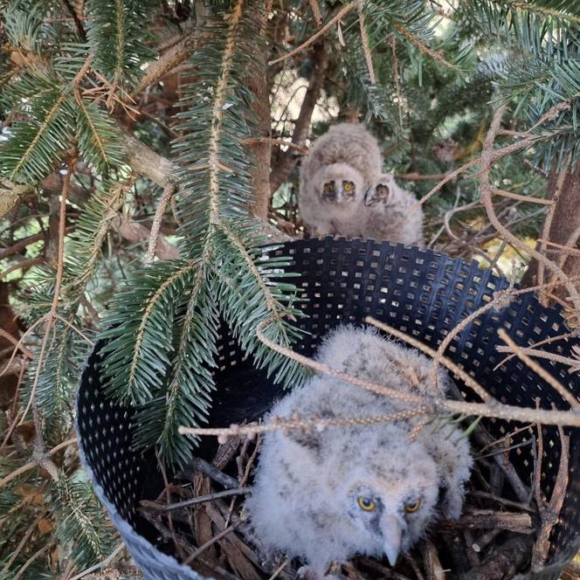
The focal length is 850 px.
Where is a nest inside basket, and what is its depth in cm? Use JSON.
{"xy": [446, 549], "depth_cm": 65.4}
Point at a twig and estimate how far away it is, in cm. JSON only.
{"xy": [300, 424], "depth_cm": 48.1}
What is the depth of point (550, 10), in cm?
55.2
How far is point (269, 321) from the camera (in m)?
0.567
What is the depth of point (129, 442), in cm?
64.8
